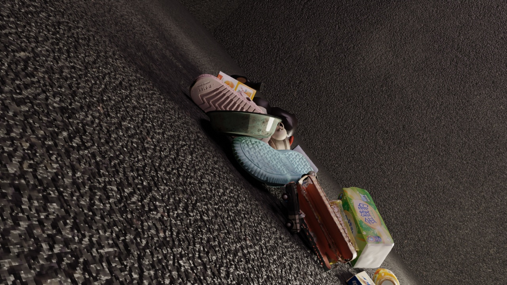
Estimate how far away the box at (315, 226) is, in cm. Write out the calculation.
Opposite edges: (290, 182), (338, 262)
Physical size across the line of sight ≈ 18.1 cm
Apparent size = √((338 - 290)² + (262 - 182)²) = 93 px
Focal length ≈ 360 px
Depth = focal length · physical size / apparent size = 360 · 18.1 / 93 = 70.1 cm
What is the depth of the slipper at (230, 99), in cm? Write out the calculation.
Opposite edges: (199, 75), (265, 113)
Physical size across the line of sight ≈ 17.8 cm
Apparent size = √((265 - 199)² + (113 - 75)²) = 76 px
Depth = focal length · physical size / apparent size = 360 · 17.8 / 76 = 84.3 cm
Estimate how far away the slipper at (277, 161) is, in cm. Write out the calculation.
Opposite edges: (232, 144), (313, 170)
Physical size across the line of sight ≈ 18.5 cm
Apparent size = √((313 - 232)² + (170 - 144)²) = 85 px
Depth = focal length · physical size / apparent size = 360 · 18.5 / 85 = 78.4 cm
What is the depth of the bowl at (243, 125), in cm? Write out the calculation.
Opposite edges: (206, 113), (280, 122)
Physical size across the line of sight ≈ 15.3 cm
Apparent size = √((280 - 206)² + (122 - 113)²) = 75 px
Depth = focal length · physical size / apparent size = 360 · 15.3 / 75 = 73.4 cm
